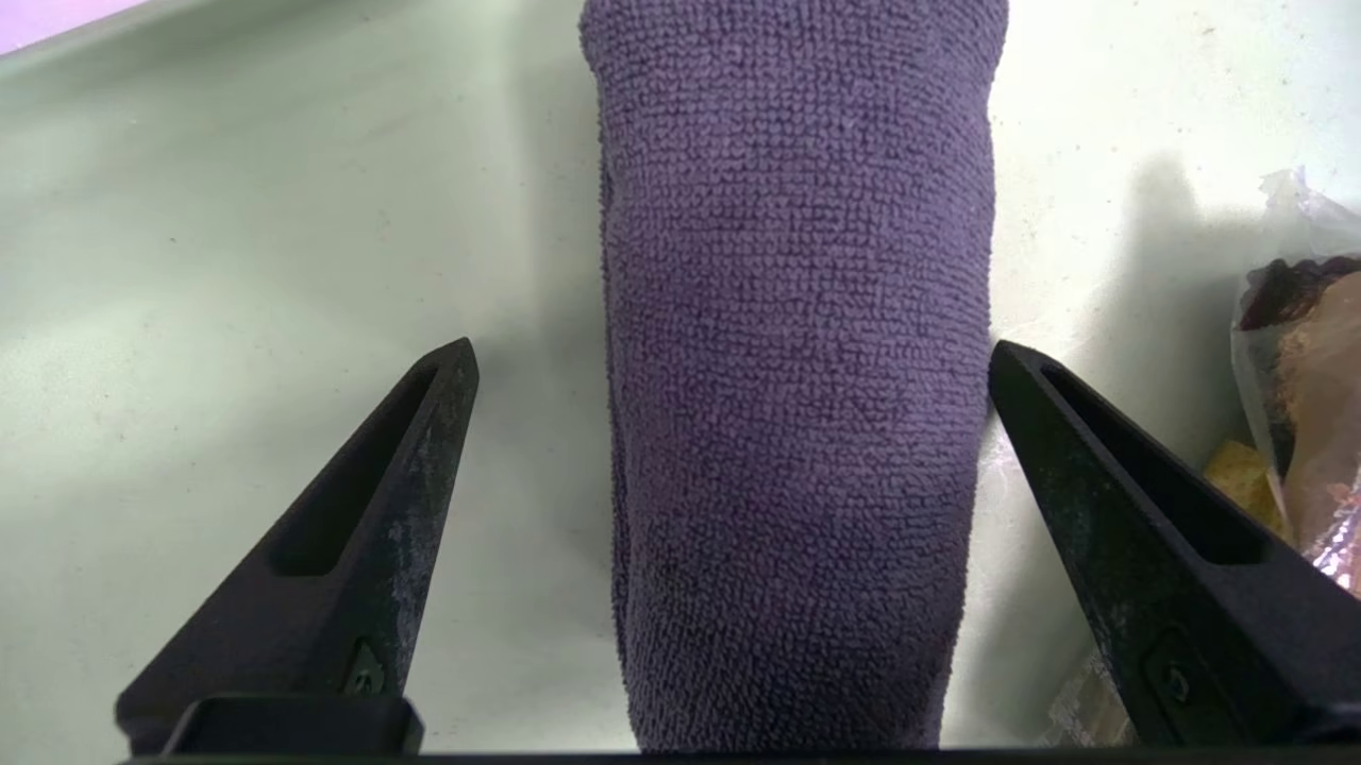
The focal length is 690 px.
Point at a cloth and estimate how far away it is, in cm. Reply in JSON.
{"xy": [795, 145], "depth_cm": 8.0}
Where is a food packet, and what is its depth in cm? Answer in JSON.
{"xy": [1297, 315], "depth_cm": 10.5}
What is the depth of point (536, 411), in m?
0.13
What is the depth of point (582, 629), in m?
0.14
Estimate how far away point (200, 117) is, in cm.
12.6
